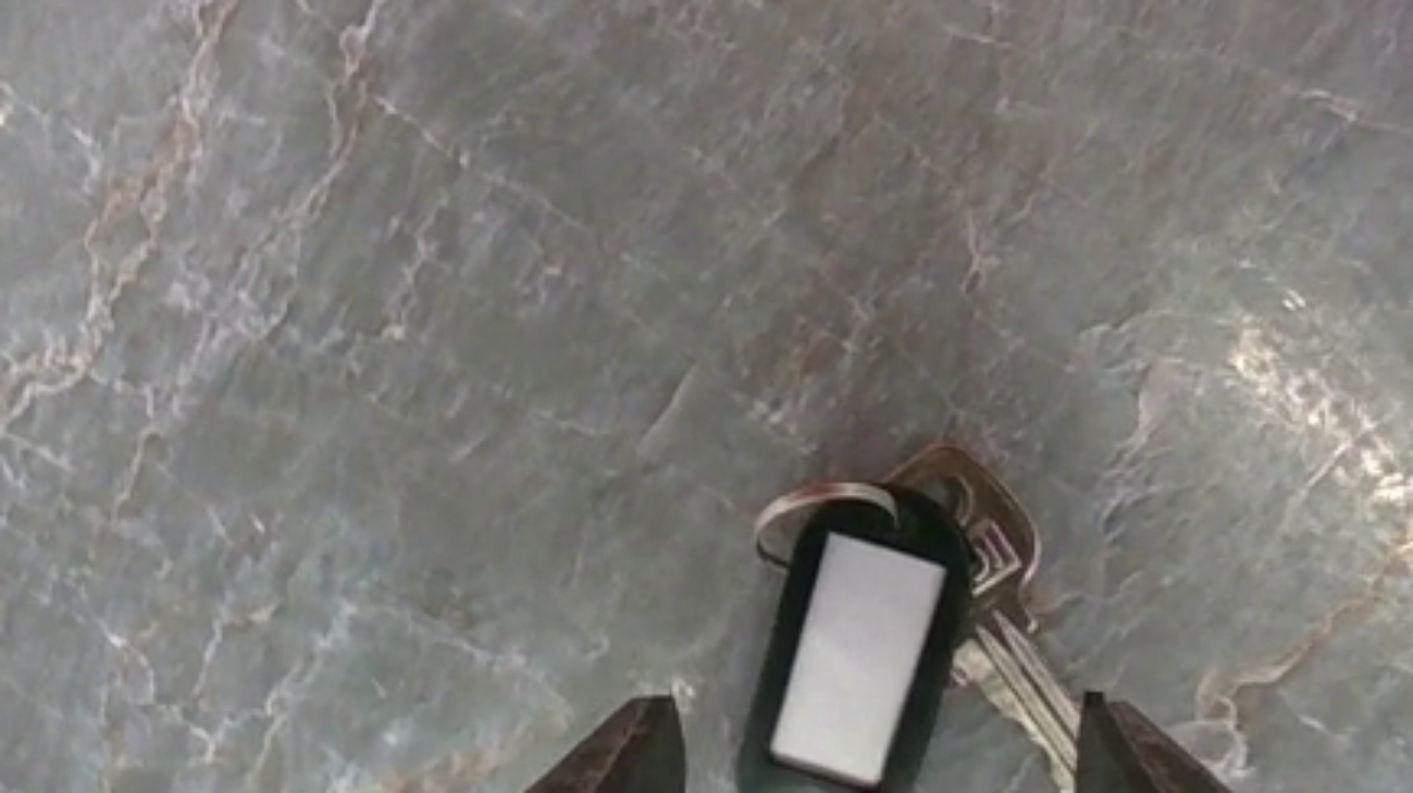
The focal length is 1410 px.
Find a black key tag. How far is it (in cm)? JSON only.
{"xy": [879, 566], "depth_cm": 16.9}
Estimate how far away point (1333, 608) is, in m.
0.167
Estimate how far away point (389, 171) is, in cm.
17.0
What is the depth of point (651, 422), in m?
0.171
